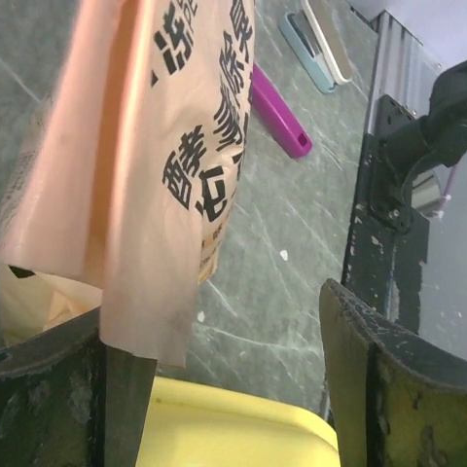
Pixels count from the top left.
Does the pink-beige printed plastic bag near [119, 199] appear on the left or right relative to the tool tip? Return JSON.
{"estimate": "left"}
